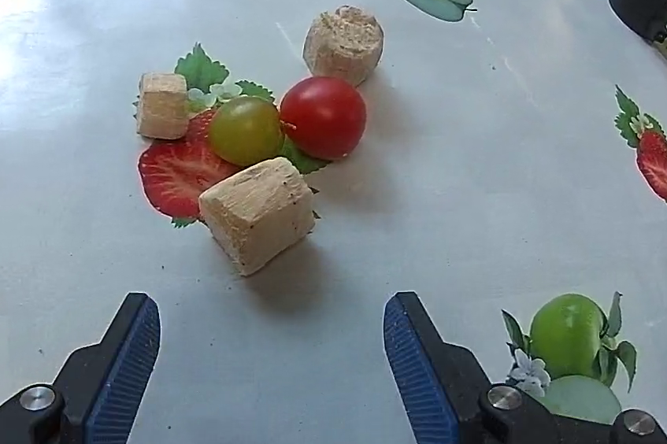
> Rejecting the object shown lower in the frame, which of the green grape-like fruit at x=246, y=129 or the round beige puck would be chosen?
The round beige puck.
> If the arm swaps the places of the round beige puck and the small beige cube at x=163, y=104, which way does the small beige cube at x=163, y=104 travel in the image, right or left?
Right.
